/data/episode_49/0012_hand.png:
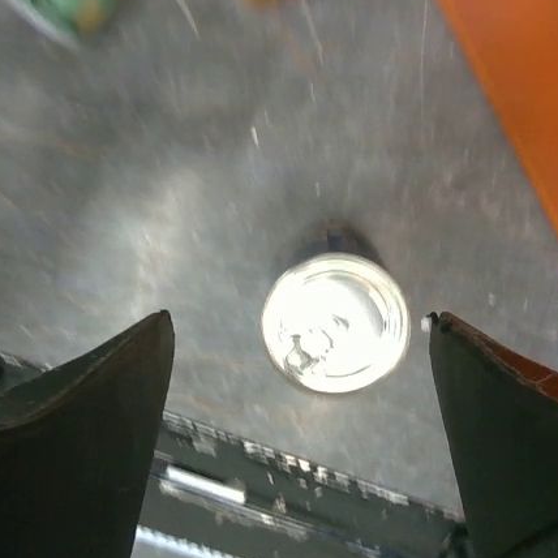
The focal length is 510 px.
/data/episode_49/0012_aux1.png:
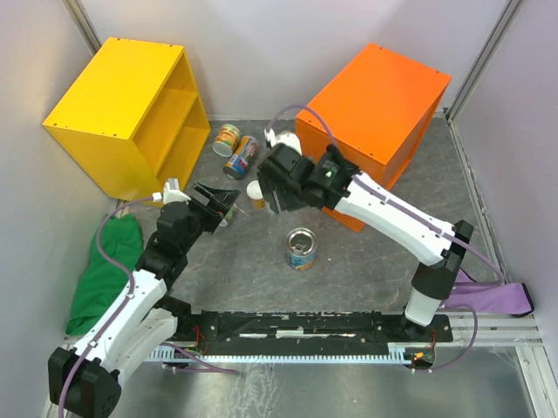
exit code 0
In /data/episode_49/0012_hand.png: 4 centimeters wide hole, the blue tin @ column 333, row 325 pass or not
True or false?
False.
